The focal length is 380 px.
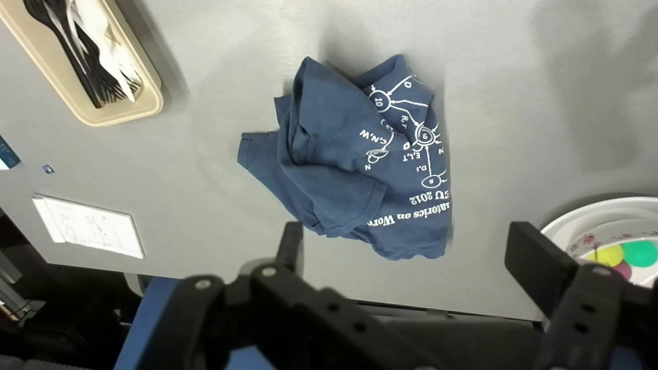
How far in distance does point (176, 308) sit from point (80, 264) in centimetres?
96.4

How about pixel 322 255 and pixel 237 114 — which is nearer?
pixel 237 114

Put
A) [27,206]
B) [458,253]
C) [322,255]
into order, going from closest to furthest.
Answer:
[458,253] < [322,255] < [27,206]

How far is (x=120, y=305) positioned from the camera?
1919mm

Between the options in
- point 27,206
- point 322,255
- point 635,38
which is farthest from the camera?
point 27,206

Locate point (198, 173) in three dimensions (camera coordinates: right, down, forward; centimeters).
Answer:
(-22.0, -2.0, 62.6)

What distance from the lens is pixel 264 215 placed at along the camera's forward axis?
2.164 feet

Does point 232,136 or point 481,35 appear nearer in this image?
point 481,35

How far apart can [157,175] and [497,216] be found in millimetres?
559

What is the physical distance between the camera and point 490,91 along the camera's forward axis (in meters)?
0.450

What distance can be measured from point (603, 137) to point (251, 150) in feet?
1.506

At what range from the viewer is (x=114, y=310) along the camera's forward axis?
1915mm

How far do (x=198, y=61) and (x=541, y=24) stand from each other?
408 mm

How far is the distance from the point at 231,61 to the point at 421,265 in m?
0.459

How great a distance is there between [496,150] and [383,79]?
18.7 centimetres

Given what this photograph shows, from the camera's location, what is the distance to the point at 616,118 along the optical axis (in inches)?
17.42

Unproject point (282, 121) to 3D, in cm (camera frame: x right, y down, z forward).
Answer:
(-5.9, -7.9, 46.1)

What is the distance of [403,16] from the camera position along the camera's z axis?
415 millimetres

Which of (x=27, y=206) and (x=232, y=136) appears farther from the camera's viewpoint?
(x=27, y=206)

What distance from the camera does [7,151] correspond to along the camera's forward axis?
2.200ft

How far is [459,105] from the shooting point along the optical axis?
467mm

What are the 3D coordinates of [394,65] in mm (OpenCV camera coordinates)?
(74, -140, 440)

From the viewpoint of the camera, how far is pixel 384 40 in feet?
1.426
